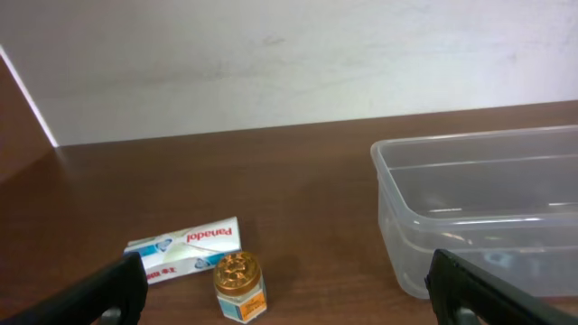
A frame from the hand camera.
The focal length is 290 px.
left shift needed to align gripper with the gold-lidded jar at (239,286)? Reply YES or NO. YES
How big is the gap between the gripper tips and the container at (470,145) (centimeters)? Roughly 28.0 cm
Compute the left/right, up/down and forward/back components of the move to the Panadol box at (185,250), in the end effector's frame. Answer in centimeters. Left: 10.6 cm, down: 13.9 cm, forward: 15.8 cm
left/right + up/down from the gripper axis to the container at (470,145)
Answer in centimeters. Right: 18.5 cm, down: 4.3 cm
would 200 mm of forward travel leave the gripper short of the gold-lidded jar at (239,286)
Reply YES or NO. NO
